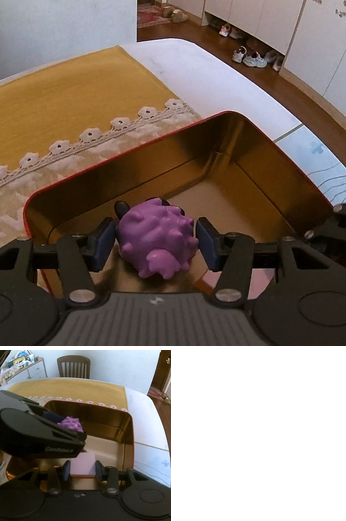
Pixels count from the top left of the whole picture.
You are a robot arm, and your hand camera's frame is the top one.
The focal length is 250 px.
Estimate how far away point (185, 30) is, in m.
2.179
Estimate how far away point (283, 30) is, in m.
1.529
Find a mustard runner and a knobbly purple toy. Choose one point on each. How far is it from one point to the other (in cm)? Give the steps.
Mustard runner: at (41, 101), depth ≈ 28.7 cm
Knobbly purple toy: at (156, 240), depth ≈ 13.3 cm
Offset across the image ≈ 19.0 cm
Depth offset = 28.7 - 13.3 = 15.4 cm
Total distance = sqrt(offset across the image^2 + depth offset^2) = sqrt(19.0^2 + 15.4^2) = 24.5 cm
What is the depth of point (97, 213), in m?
0.193
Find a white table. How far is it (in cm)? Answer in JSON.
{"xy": [208, 64], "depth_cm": 36.5}
